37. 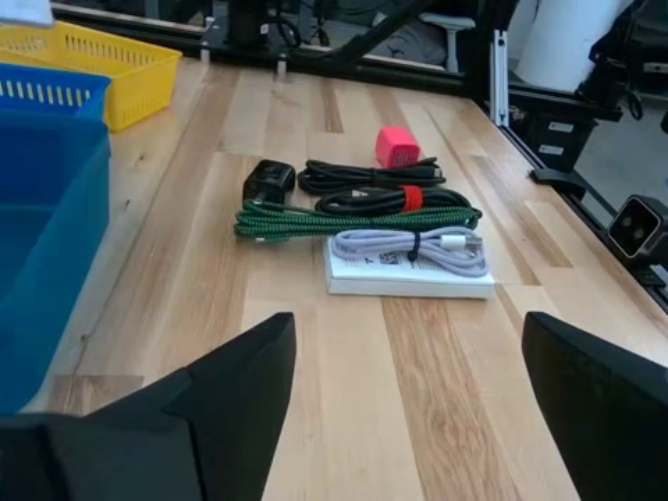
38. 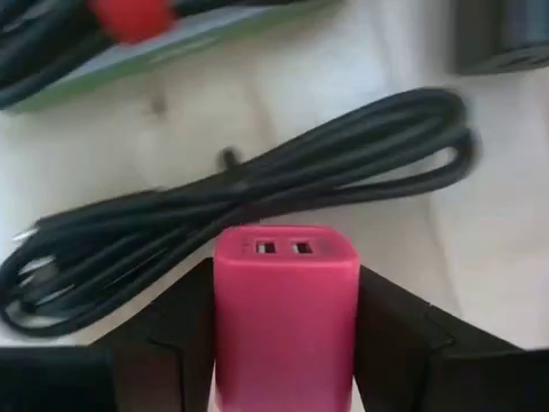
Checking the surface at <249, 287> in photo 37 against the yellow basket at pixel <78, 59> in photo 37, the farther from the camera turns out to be the yellow basket at pixel <78, 59> in photo 37.
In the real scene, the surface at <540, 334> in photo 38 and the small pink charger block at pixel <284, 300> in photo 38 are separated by 11.2cm, point to point.
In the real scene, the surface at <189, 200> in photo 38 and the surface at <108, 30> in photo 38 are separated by 4.9cm, point to point.
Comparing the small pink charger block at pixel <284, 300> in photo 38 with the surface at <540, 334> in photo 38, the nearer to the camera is the small pink charger block at pixel <284, 300> in photo 38.
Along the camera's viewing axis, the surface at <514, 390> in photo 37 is 27.6cm out.
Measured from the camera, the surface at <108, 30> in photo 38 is 8.1cm away.
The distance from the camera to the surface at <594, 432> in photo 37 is 7.5cm.
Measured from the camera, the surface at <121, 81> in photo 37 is 42.8cm away.
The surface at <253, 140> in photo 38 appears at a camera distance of 12.0cm.
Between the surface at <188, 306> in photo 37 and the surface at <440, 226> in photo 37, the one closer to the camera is the surface at <188, 306> in photo 37.
